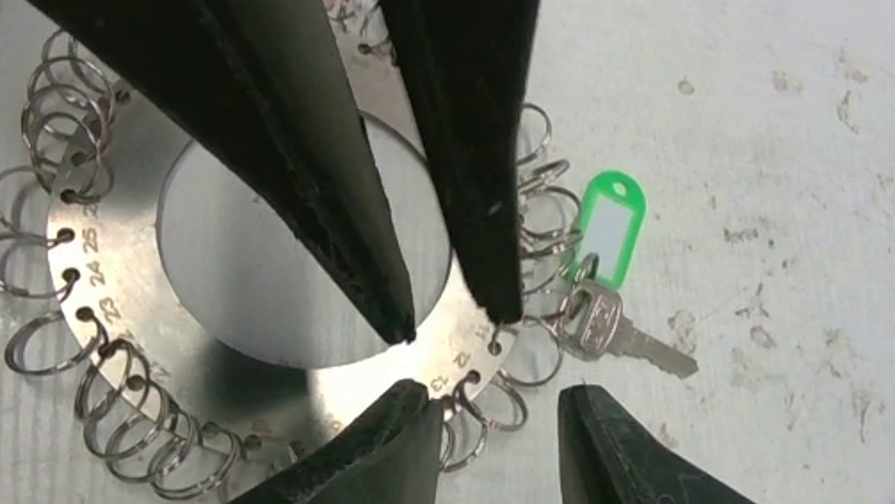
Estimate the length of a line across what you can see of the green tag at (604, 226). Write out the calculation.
True size ≈ 2.1 cm
Edge pixels: (581, 219), (637, 237)
Apparent size = √((637 − 581)² + (237 − 219)²) = 59 px
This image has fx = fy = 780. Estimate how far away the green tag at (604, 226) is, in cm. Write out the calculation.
Depth = focal length × true size ÷ apparent size = 780 × 2.1 ÷ 59 = 27.8 cm
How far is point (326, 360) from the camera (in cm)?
22.3
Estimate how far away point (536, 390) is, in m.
0.242
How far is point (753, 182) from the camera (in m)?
0.294
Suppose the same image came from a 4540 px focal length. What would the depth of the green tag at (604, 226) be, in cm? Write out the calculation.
Depth = focal length × true size ÷ apparent size = 4540 × 2.1 ÷ 59 = 161.6 cm
